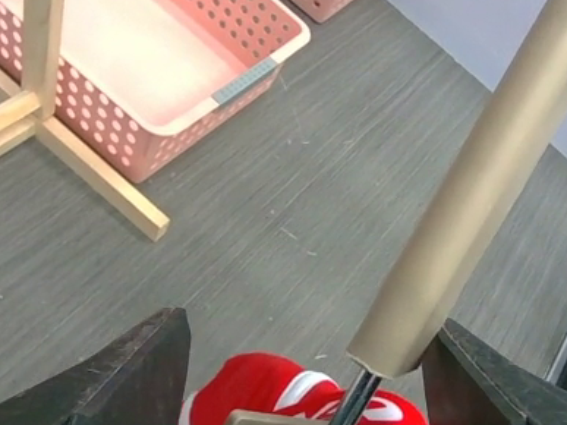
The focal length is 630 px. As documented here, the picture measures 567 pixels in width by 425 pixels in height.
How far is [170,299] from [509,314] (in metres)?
0.330

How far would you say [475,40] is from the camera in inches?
32.87

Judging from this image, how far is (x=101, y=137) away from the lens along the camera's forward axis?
0.508 metres

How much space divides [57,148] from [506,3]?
1.880 ft

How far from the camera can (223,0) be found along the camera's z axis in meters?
0.621

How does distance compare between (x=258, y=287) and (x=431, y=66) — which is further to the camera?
(x=431, y=66)

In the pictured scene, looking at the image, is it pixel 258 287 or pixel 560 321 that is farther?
pixel 560 321

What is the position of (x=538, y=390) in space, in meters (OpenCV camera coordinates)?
(0.038, 0.027, 0.091)

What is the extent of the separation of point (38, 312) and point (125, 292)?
0.203ft

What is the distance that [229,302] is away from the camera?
50.4cm

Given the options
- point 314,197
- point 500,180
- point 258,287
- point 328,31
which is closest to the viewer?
point 500,180

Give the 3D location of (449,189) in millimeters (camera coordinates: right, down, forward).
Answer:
(31, -4, 117)

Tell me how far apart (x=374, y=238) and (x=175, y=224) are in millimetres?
188

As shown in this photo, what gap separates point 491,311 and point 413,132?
21.5cm

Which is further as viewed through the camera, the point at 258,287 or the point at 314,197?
the point at 314,197

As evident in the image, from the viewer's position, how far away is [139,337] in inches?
4.78

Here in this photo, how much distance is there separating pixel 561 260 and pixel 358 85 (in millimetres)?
293

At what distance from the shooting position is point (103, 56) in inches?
23.18

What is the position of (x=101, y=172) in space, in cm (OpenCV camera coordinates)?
(-14.0, -3.0, 49.9)

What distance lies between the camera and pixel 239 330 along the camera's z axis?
493 millimetres

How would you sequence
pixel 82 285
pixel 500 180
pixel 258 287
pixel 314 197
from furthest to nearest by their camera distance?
pixel 314 197 > pixel 258 287 > pixel 82 285 > pixel 500 180

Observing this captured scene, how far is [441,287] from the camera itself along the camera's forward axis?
0.117 metres

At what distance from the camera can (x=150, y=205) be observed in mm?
498
